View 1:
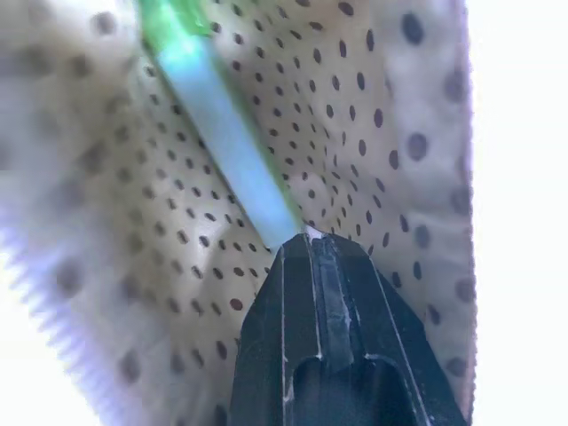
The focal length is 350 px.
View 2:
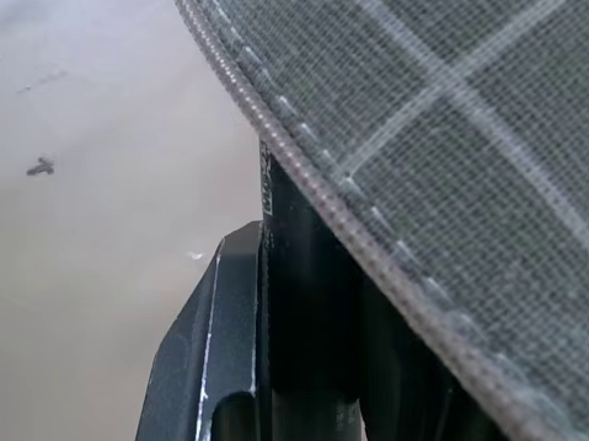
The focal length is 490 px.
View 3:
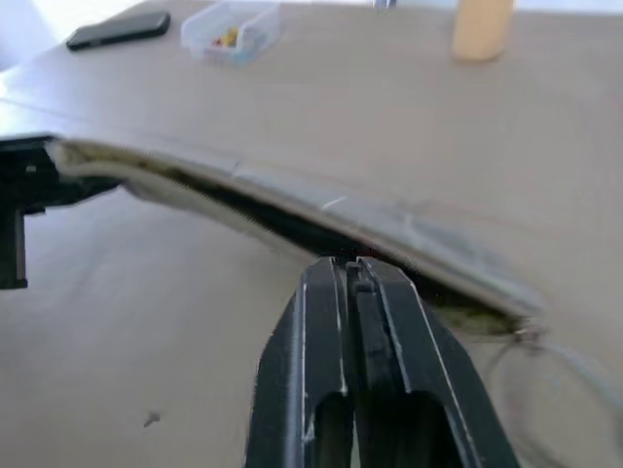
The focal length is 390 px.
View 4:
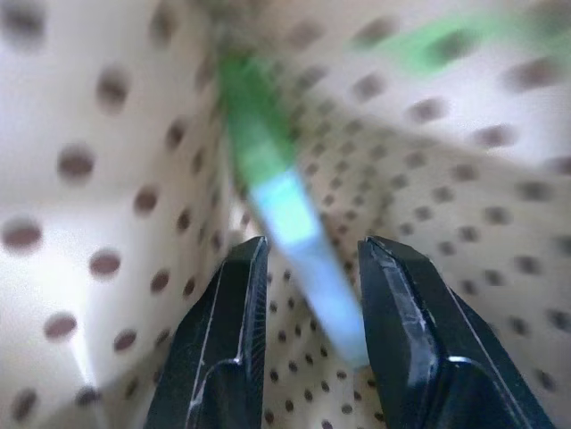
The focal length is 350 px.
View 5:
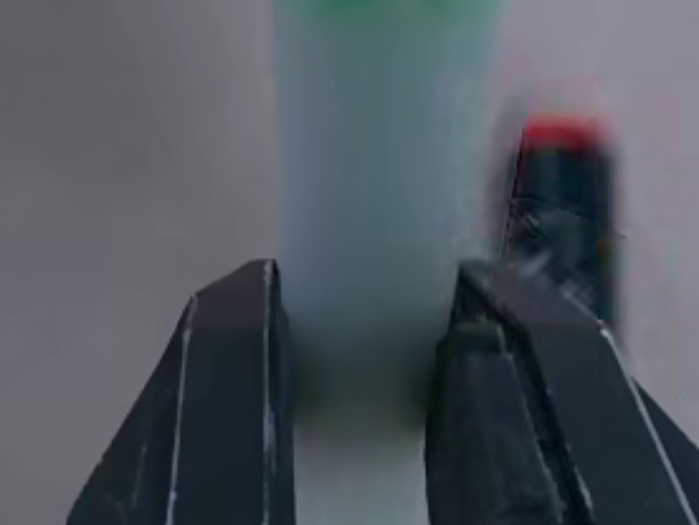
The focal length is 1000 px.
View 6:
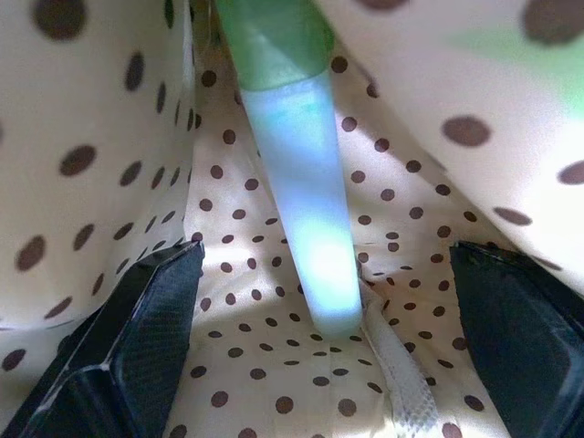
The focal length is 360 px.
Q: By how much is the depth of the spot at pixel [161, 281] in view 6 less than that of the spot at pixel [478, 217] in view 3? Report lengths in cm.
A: 21.0 cm
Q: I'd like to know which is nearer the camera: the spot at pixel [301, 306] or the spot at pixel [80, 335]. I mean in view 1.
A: The spot at pixel [301, 306]
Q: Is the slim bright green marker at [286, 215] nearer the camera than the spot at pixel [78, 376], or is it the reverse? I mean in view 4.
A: The spot at pixel [78, 376]
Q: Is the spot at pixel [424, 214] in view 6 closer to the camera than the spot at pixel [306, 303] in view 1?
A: Nope
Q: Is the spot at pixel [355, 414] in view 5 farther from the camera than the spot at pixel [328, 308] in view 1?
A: Yep
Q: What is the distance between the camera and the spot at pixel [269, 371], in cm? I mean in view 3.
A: Around 6.1 cm
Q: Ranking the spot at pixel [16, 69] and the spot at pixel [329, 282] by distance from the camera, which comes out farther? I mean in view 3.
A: The spot at pixel [16, 69]
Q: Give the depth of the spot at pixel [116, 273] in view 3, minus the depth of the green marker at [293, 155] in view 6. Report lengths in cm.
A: 22.4 cm
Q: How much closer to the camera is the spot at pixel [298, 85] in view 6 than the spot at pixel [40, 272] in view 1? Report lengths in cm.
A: 2.8 cm
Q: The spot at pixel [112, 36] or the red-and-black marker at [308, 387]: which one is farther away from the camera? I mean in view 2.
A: The spot at pixel [112, 36]
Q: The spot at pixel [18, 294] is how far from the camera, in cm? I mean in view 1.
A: Around 8.5 cm
